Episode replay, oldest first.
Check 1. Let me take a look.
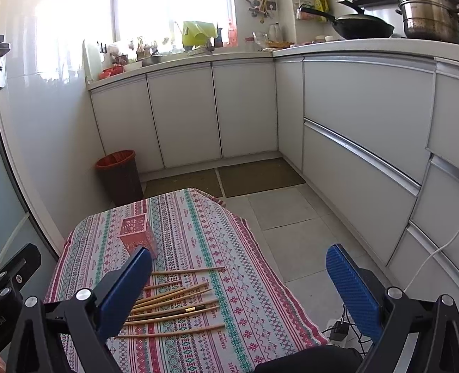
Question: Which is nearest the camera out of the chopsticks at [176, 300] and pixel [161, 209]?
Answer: the chopsticks at [176, 300]

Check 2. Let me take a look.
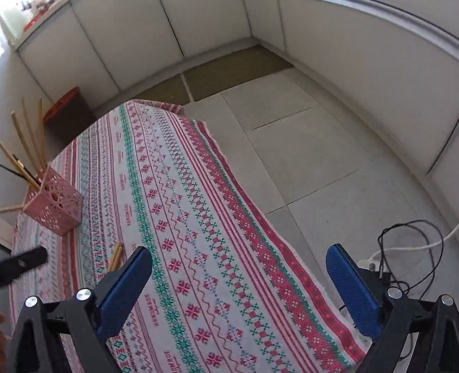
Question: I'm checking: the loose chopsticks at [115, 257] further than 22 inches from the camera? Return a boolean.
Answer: false

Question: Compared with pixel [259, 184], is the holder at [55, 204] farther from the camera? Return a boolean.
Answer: false

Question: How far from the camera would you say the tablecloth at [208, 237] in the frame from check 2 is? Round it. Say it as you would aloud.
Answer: nine inches

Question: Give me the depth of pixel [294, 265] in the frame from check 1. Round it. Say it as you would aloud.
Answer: thirty inches

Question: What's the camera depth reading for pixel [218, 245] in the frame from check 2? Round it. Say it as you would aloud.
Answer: nine inches

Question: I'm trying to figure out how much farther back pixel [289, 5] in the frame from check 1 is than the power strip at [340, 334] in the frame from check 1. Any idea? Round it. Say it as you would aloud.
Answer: thirty-one inches

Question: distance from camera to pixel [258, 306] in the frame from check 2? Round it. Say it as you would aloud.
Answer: seven inches

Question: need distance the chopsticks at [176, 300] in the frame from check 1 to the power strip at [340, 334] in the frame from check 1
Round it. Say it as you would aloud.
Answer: seventeen inches

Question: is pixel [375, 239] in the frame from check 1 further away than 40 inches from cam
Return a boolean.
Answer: false

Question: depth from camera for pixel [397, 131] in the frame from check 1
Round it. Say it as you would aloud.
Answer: eighteen inches

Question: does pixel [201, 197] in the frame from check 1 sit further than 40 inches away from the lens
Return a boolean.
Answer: false

